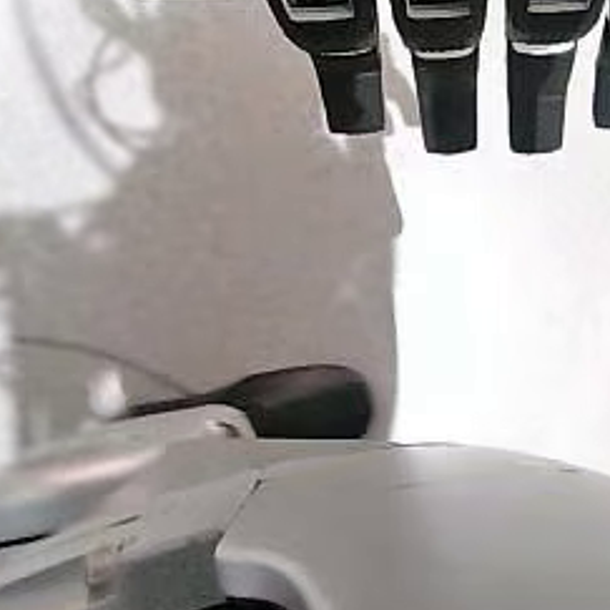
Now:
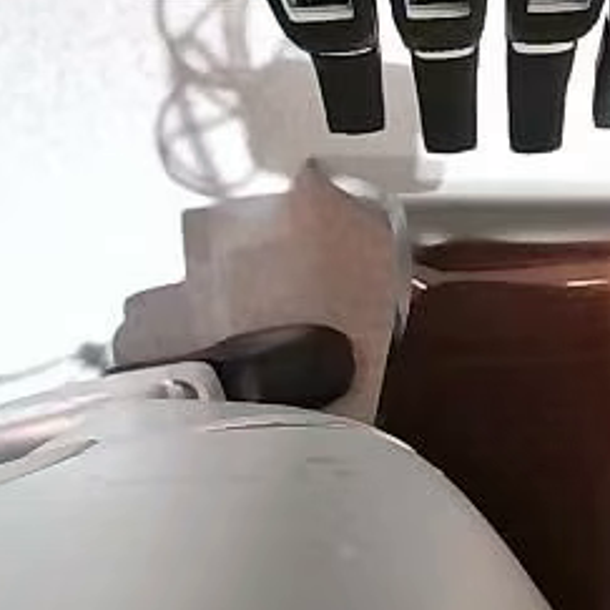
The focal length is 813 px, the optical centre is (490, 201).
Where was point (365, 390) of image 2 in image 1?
out of view
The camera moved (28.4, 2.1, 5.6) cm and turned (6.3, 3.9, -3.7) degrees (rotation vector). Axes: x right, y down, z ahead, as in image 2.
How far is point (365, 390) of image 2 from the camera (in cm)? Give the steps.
Match in image 1: out of view, so can't triangulate
Estimated depth ~ 58.8 cm
